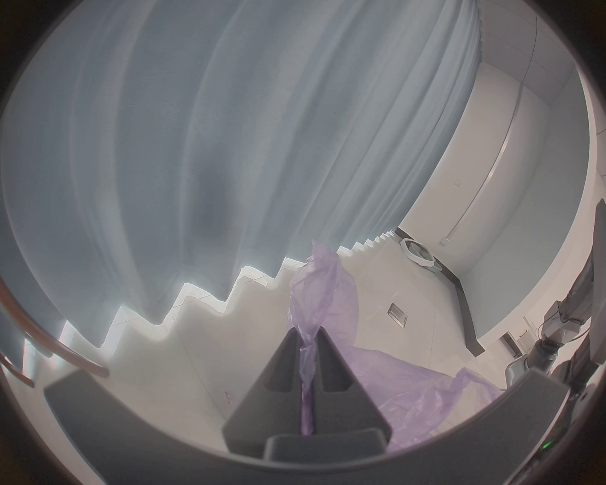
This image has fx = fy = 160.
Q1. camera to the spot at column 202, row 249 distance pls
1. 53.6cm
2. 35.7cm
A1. 2. 35.7cm

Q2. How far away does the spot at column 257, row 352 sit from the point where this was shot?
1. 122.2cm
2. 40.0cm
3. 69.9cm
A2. 2. 40.0cm

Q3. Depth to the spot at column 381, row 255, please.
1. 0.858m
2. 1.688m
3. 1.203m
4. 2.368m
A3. 3. 1.203m

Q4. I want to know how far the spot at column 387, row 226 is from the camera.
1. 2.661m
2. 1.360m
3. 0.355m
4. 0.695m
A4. 2. 1.360m

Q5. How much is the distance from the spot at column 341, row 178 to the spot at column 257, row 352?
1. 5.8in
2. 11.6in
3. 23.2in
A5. 3. 23.2in

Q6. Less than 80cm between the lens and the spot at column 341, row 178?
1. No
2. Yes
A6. 2. Yes

